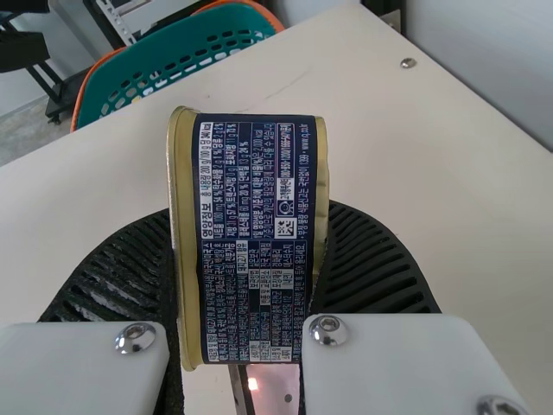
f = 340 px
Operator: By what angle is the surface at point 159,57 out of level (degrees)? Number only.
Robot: 55
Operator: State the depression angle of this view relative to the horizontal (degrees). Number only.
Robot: 49
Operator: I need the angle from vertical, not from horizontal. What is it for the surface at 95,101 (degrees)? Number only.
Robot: 9
